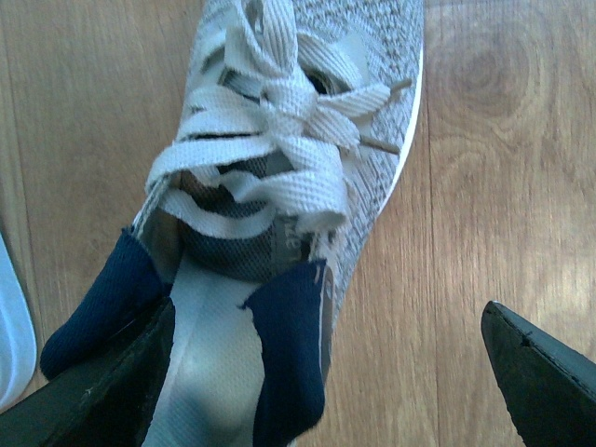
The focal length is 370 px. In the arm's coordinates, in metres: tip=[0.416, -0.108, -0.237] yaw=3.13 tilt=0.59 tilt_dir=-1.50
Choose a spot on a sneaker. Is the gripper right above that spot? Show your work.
Sneaker: at (307, 112)
Going straight down, the gripper lands at: (327, 311)
Error right in the image ≈ -0.006 m
Error up in the image ≈ 0.049 m
Image right, in the arm's axes = (cos(yaw), sin(yaw)) = (cos(3.13), sin(3.13)) = (-1.000, 0.012)
Image up, in the arm's axes = (-sin(yaw), cos(yaw)) = (-0.012, -1.000)
Move = error right × image right + error up × image up = -0.006 × (-1.000, 0.012) + 0.049 × (-0.012, -1.000) = (0.005, -0.049) m
Goal = tip + move = (0.416, -0.108) + (0.005, -0.049) = (0.421, -0.157) m
Length of the move = √(0.005² + (-0.049)²) = 0.049 m
Lined up (within 0.02 m)? 0.049 ≥ 0.02, so no
